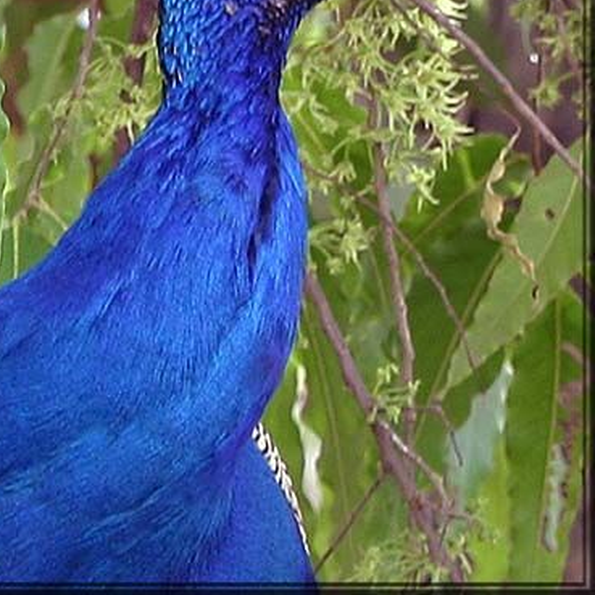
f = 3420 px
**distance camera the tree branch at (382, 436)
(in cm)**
It's roughly 121.7 centimeters from the lens.

